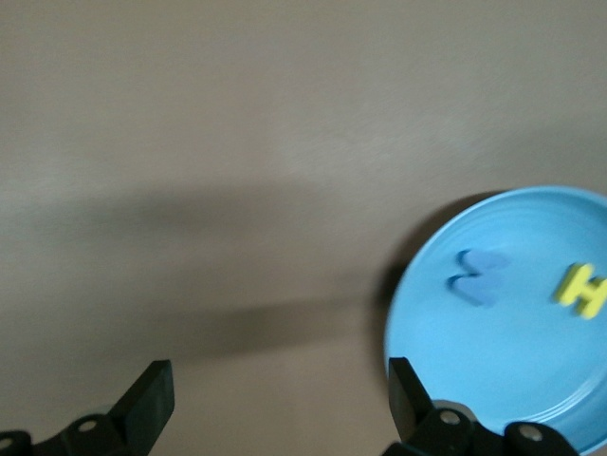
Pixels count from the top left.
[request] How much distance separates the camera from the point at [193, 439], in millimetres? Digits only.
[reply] 265
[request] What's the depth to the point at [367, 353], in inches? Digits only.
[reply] 10.4
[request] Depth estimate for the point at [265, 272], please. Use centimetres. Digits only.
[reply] 25.4
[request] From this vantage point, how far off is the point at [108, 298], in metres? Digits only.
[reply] 0.251
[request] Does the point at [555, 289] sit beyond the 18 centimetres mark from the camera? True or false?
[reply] true
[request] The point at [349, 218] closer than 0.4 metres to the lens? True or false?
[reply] true
